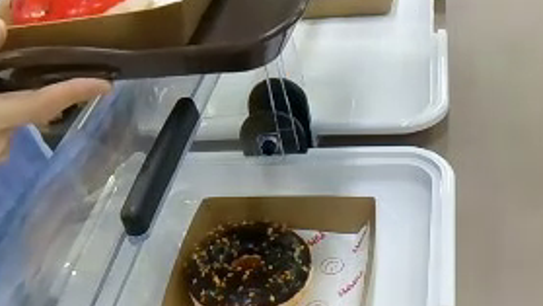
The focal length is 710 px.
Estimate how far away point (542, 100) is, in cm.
67.9
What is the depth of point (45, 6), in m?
0.41
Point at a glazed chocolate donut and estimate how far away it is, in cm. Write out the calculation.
Location: (246, 273)
Edges: (185, 274), (308, 274)
Apparent size = 308 - 185 = 123 px
Real size ~ 9.0 cm
Distance from the camera = focal length * real size / apparent size = 710 * 9.0 / 123 = 52.0 cm
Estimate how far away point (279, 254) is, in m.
0.51
